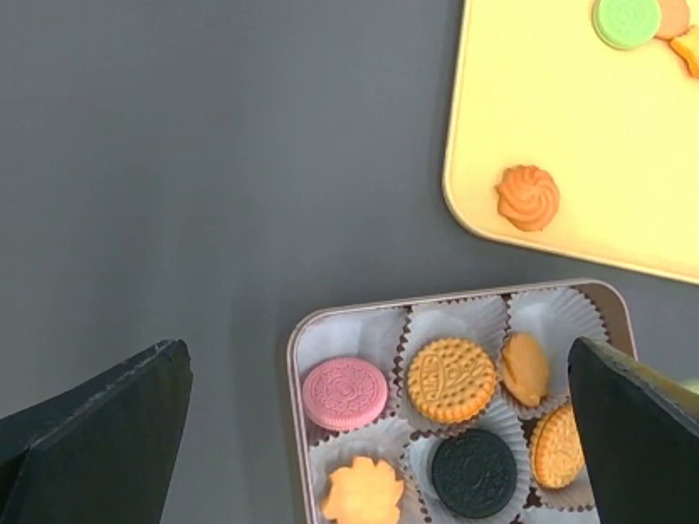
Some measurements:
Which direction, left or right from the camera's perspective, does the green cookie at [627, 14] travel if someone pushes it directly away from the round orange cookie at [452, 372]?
Right
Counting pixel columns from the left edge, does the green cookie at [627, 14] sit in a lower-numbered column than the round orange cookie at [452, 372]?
No
